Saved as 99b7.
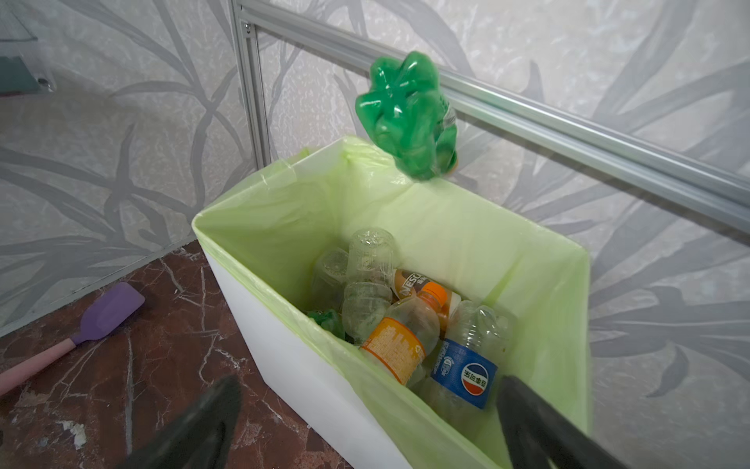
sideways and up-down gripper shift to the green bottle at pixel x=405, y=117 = Right: 3.4 centimetres, up: 7.2 centimetres.
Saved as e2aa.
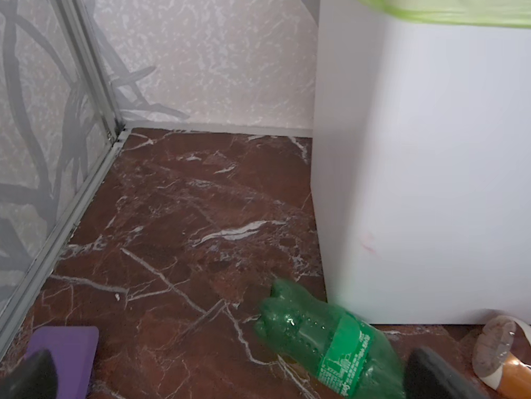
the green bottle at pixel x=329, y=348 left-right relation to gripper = Right.
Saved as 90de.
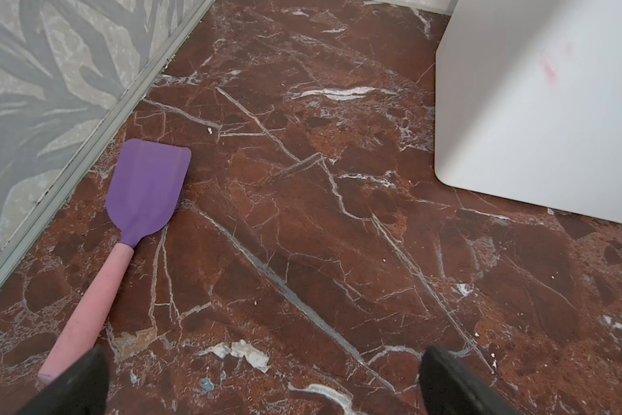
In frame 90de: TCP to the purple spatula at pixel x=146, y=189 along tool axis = 20.6 centimetres.
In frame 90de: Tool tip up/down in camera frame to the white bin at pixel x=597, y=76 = Up.
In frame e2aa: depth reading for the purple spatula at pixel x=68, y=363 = 34.5 centimetres.
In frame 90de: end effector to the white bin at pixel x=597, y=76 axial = 12.7 centimetres.
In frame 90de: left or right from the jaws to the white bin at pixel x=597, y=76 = Right.
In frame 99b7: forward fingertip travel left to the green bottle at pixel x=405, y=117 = 15.7 centimetres.
